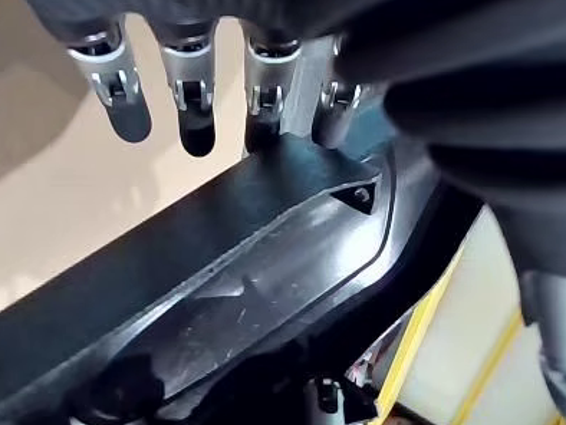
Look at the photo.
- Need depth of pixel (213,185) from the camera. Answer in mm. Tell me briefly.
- 143 mm or so.
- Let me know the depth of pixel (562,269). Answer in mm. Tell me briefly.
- 87 mm, roughly.
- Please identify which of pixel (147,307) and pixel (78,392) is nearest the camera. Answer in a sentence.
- Pixel (147,307) is closer.
